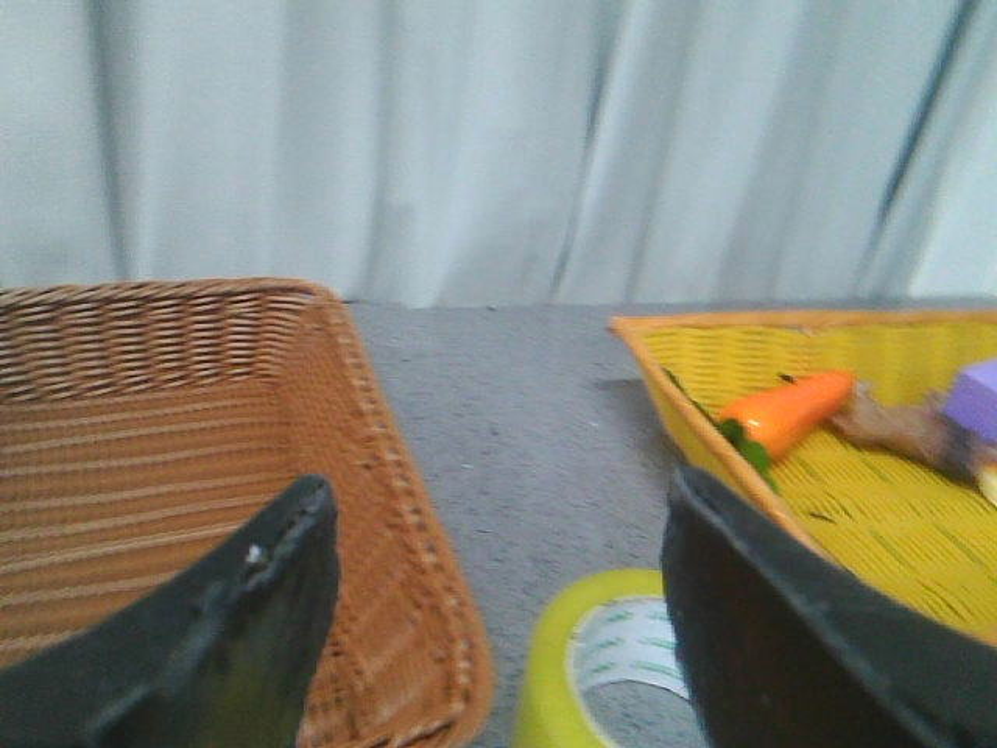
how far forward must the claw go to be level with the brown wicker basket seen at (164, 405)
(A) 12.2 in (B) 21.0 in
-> A
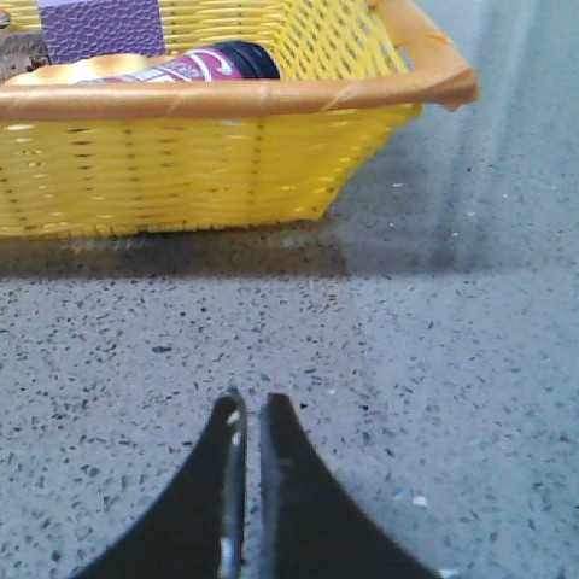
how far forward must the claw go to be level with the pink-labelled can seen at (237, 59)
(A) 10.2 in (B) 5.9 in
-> B
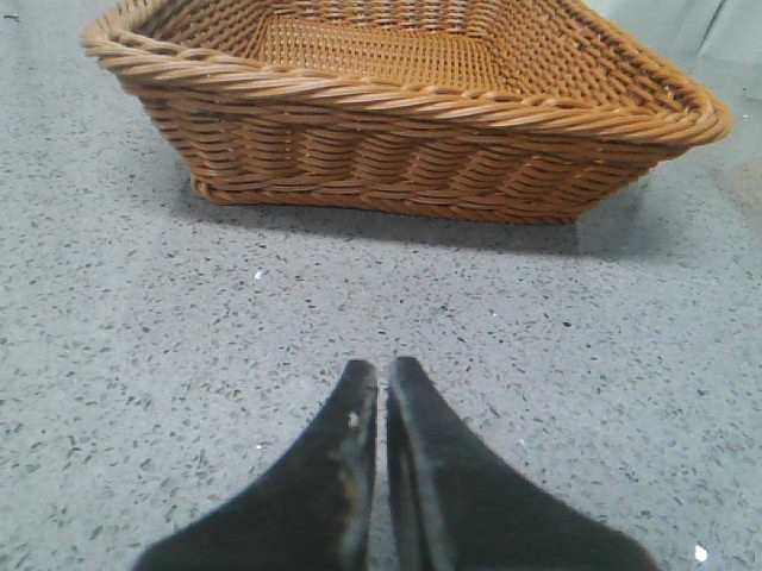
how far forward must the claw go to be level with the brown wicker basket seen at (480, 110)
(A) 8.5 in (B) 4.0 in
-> B
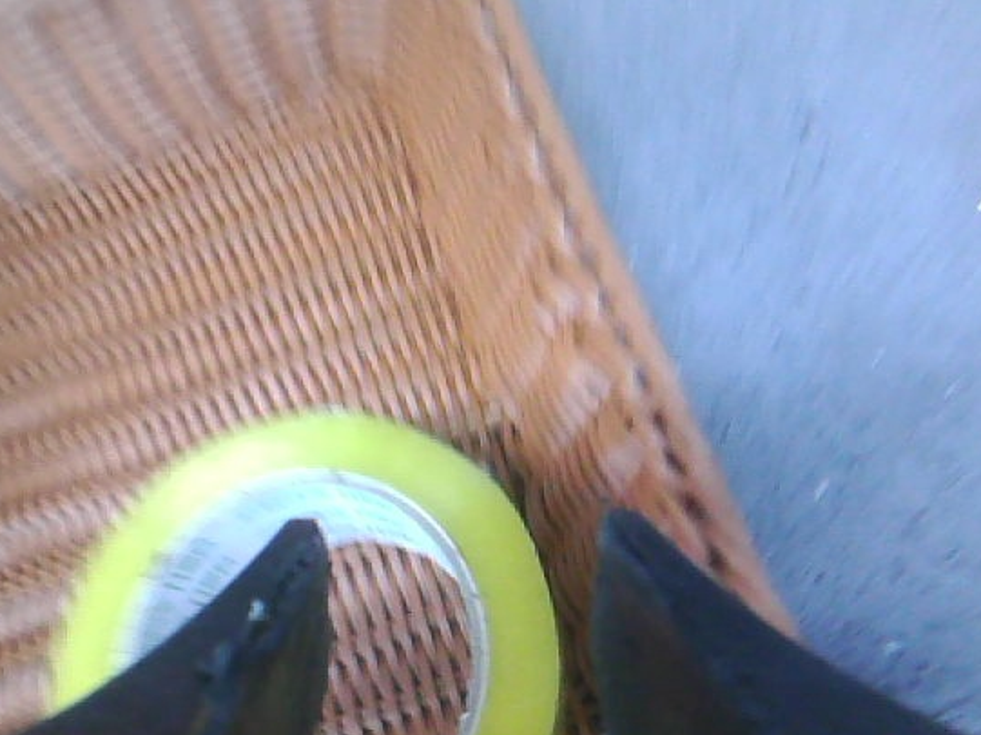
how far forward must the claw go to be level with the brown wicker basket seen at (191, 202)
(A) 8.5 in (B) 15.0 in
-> A
